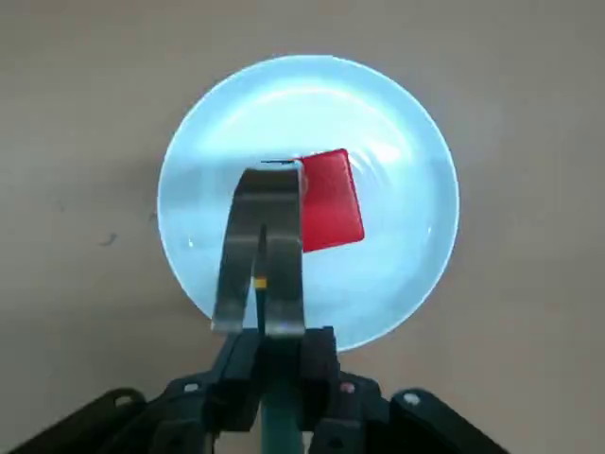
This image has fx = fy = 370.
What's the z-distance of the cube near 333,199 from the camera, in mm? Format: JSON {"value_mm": 191}
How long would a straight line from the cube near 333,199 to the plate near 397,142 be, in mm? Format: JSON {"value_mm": 72}
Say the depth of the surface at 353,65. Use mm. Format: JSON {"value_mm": 215}
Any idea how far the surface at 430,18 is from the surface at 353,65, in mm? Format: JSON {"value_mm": 61}
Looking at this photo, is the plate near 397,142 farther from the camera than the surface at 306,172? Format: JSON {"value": true}
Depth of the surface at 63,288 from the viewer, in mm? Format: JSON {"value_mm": 256}
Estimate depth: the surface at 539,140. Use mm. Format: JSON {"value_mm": 236}
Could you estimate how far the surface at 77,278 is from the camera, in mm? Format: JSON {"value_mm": 255}
